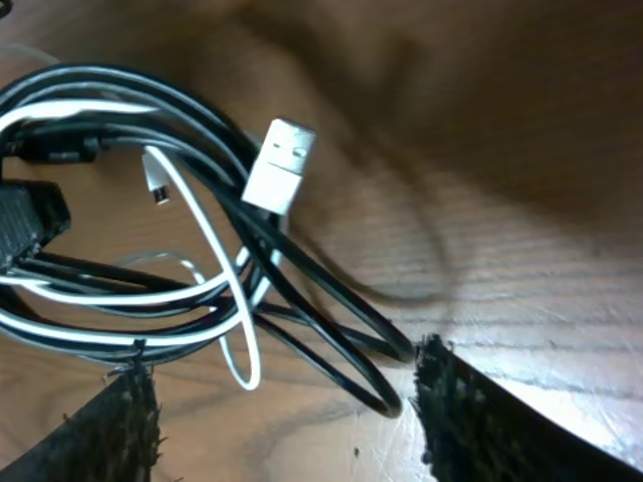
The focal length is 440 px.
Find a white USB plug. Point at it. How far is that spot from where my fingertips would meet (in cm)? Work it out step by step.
Where the fingertips would meet: at (271, 398), depth ≈ 9.5 cm
White USB plug: at (279, 165), depth ≈ 12.2 cm
Forward = object depth - fingertip depth = 12.2 - 9.5 = 2.7 cm
Right of the fingertips ≈ 0.2 cm
Down from the fingertips ≈ -5.5 cm
Distance = sqrt(forward^2 + right^2 + down^2) = sqrt(2.7^2 + 0.2^2 + (-5.5)^2) = 6.1 cm
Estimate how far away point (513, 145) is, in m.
0.14
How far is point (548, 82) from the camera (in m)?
0.14
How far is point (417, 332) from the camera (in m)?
0.17
